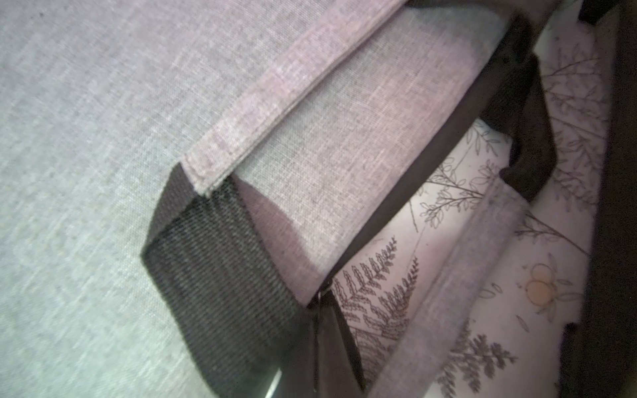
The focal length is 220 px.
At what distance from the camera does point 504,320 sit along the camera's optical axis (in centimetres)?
9.6

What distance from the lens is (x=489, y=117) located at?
97 mm

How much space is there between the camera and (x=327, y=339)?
7.5 cm

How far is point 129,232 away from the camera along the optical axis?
0.082 m

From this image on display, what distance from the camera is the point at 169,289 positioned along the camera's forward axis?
0.071m

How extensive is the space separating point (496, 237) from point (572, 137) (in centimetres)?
5.6

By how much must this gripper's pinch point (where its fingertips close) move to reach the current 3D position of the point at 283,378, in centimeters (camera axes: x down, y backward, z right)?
(-0.4, 3.3, -0.9)

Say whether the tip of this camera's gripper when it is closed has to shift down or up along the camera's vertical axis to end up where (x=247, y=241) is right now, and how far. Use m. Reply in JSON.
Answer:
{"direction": "up", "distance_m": 0.037}

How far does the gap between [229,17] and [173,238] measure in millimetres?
84

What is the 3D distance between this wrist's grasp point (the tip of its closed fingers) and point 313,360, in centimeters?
2.8

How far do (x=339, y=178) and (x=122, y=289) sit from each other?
8.9 cm

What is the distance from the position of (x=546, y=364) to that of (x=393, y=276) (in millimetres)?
69

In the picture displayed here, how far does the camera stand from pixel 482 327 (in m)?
0.097

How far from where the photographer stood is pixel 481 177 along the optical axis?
0.336 ft

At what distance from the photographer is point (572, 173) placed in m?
0.100

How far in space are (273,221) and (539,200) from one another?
11.8 cm

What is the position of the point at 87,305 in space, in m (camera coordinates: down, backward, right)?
(0.037, -0.081, -0.082)

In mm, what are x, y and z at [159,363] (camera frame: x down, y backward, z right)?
(55, -79, -55)

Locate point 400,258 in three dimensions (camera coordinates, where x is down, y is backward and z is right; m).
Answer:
(0.026, -0.101, 0.039)

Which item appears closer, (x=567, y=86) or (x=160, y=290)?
(x=160, y=290)

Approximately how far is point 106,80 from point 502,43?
0.163m

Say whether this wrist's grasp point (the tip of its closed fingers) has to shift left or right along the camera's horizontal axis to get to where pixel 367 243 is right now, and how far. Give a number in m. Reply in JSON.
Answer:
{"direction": "right", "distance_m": 0.023}

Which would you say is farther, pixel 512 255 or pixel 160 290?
pixel 512 255

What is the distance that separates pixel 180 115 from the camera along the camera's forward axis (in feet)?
0.281

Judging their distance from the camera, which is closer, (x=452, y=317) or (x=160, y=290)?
(x=160, y=290)
